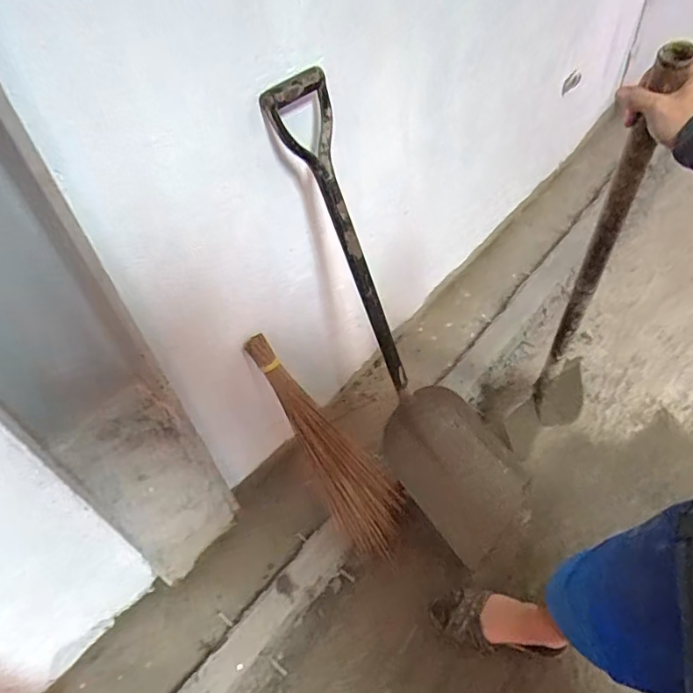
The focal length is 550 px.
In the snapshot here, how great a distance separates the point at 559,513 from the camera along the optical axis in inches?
50.35

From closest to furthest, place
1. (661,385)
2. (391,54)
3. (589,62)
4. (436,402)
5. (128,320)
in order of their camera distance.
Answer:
(128,320), (391,54), (436,402), (661,385), (589,62)

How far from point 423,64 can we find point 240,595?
1.237 m

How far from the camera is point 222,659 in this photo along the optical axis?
1108 mm

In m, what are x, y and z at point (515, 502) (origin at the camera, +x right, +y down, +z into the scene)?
(0.397, 0.366, 1.295)

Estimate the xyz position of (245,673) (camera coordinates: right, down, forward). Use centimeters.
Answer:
(-20.3, 65.6, 110.5)

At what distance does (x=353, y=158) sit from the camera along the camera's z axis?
3.855ft

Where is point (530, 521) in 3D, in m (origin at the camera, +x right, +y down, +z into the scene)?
(0.426, 0.405, 1.275)

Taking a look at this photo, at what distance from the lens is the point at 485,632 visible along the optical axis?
111.2 centimetres

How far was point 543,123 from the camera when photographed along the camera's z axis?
1802 mm

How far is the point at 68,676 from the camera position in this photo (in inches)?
45.53

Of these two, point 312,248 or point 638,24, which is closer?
point 312,248

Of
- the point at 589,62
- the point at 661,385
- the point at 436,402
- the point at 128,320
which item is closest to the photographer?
the point at 128,320

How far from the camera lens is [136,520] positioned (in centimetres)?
102.0

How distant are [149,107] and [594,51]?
1655mm

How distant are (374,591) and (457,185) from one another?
108.7 centimetres

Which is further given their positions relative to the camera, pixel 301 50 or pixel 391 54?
pixel 391 54

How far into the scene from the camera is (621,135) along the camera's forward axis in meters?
2.180

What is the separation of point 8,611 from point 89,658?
0.997 feet

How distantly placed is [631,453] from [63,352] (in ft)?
4.243

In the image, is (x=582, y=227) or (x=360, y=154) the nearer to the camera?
(x=360, y=154)

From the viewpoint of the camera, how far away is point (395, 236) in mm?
1426

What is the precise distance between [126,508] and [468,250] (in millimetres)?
1276
